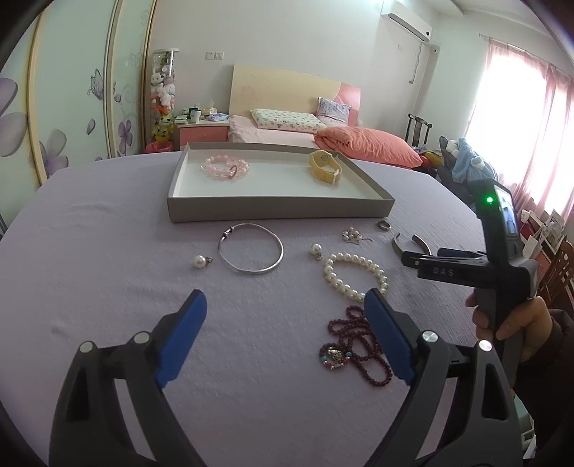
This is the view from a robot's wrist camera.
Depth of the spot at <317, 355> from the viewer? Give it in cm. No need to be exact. about 15 centimetres
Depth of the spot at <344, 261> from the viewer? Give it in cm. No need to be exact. about 24 centimetres
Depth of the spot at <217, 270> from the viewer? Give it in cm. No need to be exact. about 20 centimetres
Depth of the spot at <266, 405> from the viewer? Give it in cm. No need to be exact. about 12 centimetres
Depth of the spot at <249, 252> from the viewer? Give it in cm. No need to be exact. about 23 centimetres
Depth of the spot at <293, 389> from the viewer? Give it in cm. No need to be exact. about 13 centimetres
